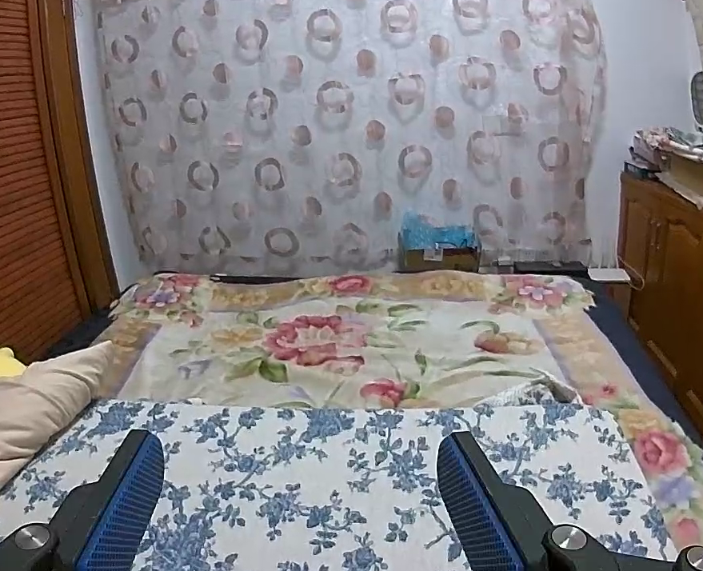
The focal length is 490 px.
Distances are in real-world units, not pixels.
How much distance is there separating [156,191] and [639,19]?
2.365m

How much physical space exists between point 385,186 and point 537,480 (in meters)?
1.828

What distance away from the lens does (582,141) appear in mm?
1904

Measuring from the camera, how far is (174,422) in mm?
468

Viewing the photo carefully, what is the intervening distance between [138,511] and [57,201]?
140.0 cm

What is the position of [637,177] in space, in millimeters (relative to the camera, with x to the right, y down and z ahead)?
(1210, -462, 1818)

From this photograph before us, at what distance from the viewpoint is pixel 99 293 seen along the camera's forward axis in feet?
4.892

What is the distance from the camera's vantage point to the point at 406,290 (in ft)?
4.755

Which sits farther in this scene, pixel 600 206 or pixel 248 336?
pixel 600 206

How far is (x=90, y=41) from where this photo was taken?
6.405 feet

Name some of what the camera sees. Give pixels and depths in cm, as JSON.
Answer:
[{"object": "bed", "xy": [617, 329], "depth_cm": 116.9}, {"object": "flowery blanket", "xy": [345, 344], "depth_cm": 118.8}, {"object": "beige pillow", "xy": [17, 423], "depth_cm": 39.4}, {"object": "blue-flowered cloth", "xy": [304, 529], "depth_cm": 33.6}]

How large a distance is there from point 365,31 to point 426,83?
0.333m

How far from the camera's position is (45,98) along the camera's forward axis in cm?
114.0

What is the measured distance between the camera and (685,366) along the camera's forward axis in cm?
145.9

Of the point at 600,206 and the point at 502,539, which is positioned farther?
the point at 600,206

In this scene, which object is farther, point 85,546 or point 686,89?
point 686,89

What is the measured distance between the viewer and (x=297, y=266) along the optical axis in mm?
2257

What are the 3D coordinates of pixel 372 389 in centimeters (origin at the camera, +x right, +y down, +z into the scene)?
(4.3, 20.8, 98.4)
